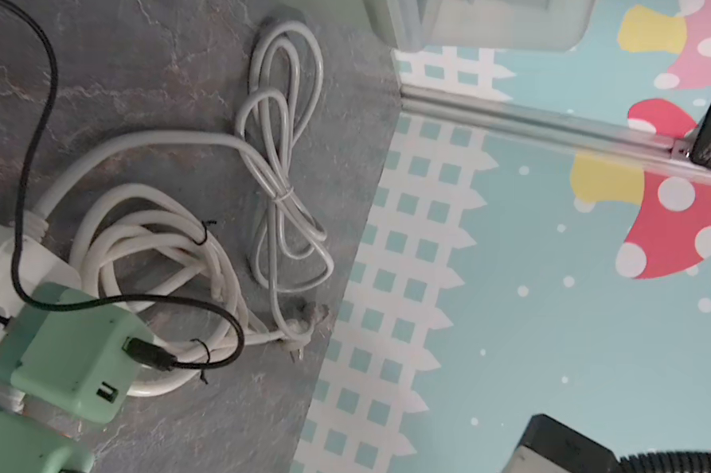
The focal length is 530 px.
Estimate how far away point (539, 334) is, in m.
0.762
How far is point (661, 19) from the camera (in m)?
0.559
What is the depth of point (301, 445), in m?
0.814
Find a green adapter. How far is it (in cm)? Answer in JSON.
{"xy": [62, 360], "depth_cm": 20.0}
